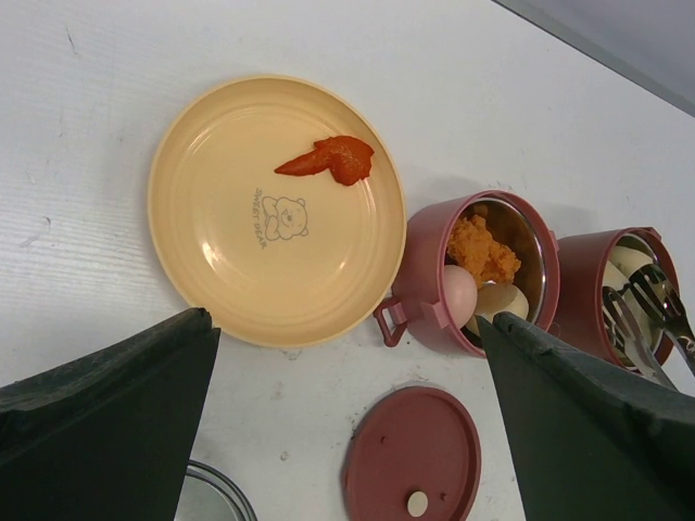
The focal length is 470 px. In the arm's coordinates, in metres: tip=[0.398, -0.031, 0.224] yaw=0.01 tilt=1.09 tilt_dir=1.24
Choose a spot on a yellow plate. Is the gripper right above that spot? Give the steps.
Yellow plate: at (281, 244)
Where the gripper would land: (198, 316)
Error right in the image ≈ 0.059 m
Error up in the image ≈ 0.055 m
Image right, in the arm's axes = (cos(yaw), sin(yaw)) = (cos(0.01), sin(0.01)) = (1.000, 0.010)
Image up, in the arm's axes = (-sin(yaw), cos(yaw)) = (-0.010, 1.000)
Move = error right × image right + error up × image up = 0.059 × (1.000, 0.010) + 0.055 × (-0.010, 1.000) = (0.058, 0.056) m
New position = tip + move = (0.398, -0.031) + (0.058, 0.056) = (0.456, 0.025) m
Distance to move = √(0.058² + 0.056²) = 0.081 m
Lined up (within 0.02 m)? 0.081 ≥ 0.02, so no
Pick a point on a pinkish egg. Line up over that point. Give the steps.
Pinkish egg: at (459, 288)
Where the gripper would land: (198, 316)
Error right in the image ≈ 0.203 m
Error up in the image ≈ 0.026 m
Image right, in the arm's axes = (cos(yaw), sin(yaw)) = (cos(0.01), sin(0.01)) = (1.000, 0.010)
Image up, in the arm's axes = (-sin(yaw), cos(yaw)) = (-0.010, 1.000)
Move = error right × image right + error up × image up = 0.203 × (1.000, 0.010) + 0.026 × (-0.010, 1.000) = (0.203, 0.028) m
New position = tip + move = (0.398, -0.031) + (0.203, 0.028) = (0.601, -0.003) m
Distance to move = √(0.203² + 0.028²) = 0.205 m
Lined up already (within 0.02 m)? 0.205 ≥ 0.02, so no
